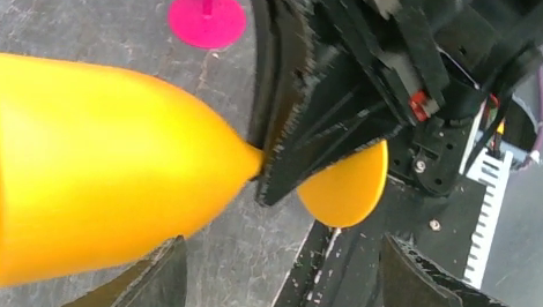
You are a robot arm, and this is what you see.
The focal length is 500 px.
<question>How far back from the lens is the point at (5, 82), in metres?</question>
<answer>0.156</answer>
<question>In terms of distance to the camera, which is greater: the point at (192, 31) or the point at (19, 165)?</question>
<answer>point at (192, 31)</answer>
<question>how far away is the point at (72, 113) from the point at (19, 165)
(Unit: metres)</question>
<answer>0.024</answer>
